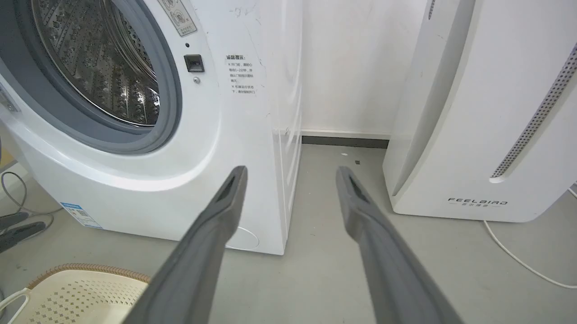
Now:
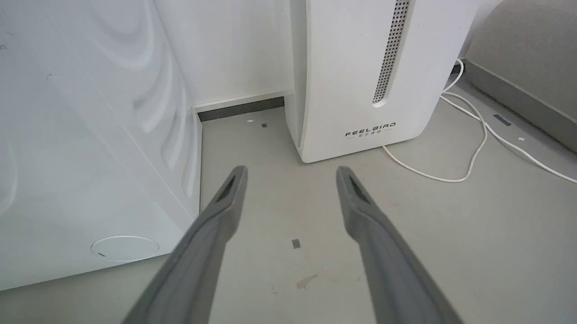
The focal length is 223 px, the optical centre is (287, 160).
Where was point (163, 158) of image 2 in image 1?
[286, 174]
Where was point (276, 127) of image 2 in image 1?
[369, 167]
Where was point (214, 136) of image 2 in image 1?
[308, 159]
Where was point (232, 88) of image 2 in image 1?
[338, 122]
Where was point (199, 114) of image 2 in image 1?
[302, 137]
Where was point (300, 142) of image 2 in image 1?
[397, 192]
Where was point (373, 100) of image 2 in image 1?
[493, 174]
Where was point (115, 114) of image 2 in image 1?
[280, 139]
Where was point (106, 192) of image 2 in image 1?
[252, 192]
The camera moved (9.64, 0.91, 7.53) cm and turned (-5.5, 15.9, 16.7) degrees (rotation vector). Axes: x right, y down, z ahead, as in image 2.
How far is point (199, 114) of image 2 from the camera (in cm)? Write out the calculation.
Same point in image 1: (302, 137)
Lens distortion: small
With the camera's turn undone = (302, 137) rotated by (5.5, -15.9, -16.7) degrees = (229, 120)
Parallax in x = 229 − 199 = 30 px
Pixels from centre = 229 − 287 = -58 px
Depth = (focal length × move right − pixels from centre × move ahead) ÷ parallax = (223 × 9.64 − (-58) × 7.53) ÷ 30 = (2149.72 − (-436.74)) ÷ 30 = 2586.46 ÷ 30 = 86.2 cm
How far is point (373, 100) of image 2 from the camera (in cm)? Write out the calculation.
Same point in image 1: (493, 174)
Lens distortion: too large to triangulate
Depth by eye ≈ 53.2 cm
